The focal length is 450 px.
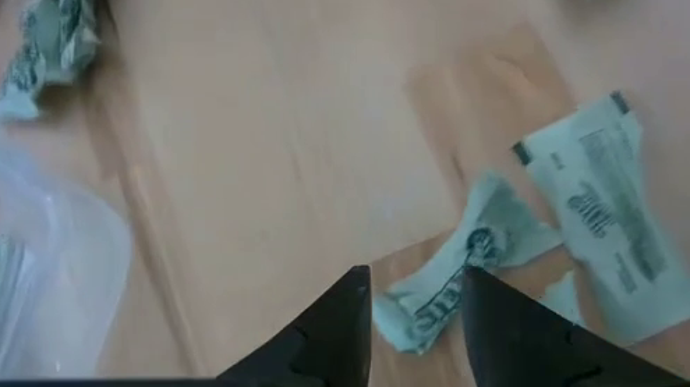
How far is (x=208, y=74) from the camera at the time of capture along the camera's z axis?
0.162 metres

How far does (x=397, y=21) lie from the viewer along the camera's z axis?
5.71 inches

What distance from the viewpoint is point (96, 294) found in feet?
0.525

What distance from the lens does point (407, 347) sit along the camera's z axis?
0.124 m

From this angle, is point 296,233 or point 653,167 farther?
point 296,233

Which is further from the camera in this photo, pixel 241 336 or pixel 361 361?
pixel 241 336

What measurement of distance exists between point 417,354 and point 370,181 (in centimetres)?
5.3

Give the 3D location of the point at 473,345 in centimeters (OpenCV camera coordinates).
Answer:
(2.7, 3.2, 9.3)

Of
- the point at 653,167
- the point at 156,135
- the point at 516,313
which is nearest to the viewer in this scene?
the point at 516,313

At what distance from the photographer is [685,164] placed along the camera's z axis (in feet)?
0.378

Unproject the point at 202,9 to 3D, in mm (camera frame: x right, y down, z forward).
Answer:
(-51, -66, 167)

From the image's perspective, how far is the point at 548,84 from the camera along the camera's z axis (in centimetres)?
12.9

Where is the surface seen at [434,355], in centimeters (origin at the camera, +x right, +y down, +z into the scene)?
(2.6, 4.6, 12.6)

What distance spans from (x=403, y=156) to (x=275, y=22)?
66mm

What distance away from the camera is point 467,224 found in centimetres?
12.7

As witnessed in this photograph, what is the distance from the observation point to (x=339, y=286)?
0.093 metres

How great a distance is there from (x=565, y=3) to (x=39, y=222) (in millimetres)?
194

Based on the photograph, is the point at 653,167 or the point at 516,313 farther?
the point at 653,167

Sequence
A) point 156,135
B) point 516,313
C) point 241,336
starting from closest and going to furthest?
point 516,313
point 241,336
point 156,135

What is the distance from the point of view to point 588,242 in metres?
0.118

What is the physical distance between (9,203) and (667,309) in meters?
0.222

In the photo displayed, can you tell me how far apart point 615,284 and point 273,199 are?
10.3 centimetres

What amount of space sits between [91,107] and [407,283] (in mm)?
134
